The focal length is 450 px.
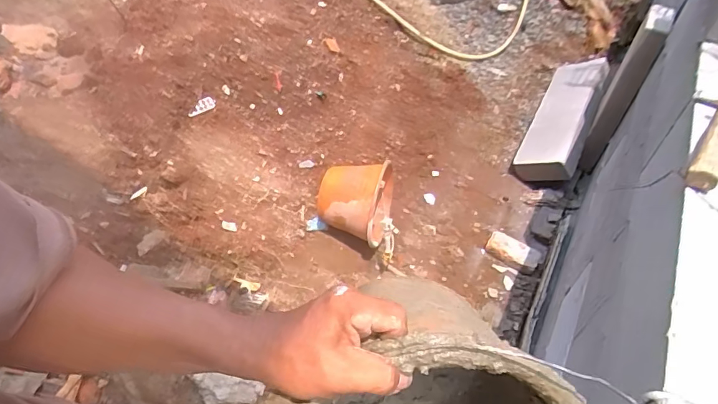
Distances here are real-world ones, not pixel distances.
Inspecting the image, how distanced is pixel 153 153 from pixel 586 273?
127.7cm

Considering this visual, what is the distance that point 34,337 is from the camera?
278 millimetres

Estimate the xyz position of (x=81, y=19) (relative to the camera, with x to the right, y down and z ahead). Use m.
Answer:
(-1.118, -0.738, 1.808)

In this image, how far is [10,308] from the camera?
9.85 inches

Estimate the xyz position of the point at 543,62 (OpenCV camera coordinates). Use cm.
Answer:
(87.2, -65.8, 211.6)

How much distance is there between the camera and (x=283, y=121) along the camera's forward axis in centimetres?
161.0

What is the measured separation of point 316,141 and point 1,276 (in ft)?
4.637

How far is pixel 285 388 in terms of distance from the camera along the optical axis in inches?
11.30

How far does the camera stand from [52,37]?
1716 mm

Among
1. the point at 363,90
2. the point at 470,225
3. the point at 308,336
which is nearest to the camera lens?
the point at 308,336

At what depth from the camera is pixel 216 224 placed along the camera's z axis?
55.89 inches

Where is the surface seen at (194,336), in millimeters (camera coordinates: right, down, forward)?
(-109, 89, 297)

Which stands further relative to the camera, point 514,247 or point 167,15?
point 167,15

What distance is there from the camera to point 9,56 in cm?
156.3

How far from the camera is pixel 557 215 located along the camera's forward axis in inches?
64.76

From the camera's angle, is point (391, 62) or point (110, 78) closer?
point (110, 78)

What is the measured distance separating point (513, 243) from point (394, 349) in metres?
1.314

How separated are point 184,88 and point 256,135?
28.4 cm

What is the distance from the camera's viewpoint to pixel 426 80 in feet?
6.178

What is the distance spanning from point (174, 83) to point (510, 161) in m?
1.280

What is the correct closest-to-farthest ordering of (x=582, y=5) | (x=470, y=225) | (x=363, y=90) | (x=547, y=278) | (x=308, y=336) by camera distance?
(x=308, y=336)
(x=547, y=278)
(x=470, y=225)
(x=363, y=90)
(x=582, y=5)

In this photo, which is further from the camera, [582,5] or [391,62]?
[582,5]

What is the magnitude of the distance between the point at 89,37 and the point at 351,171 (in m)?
1.189
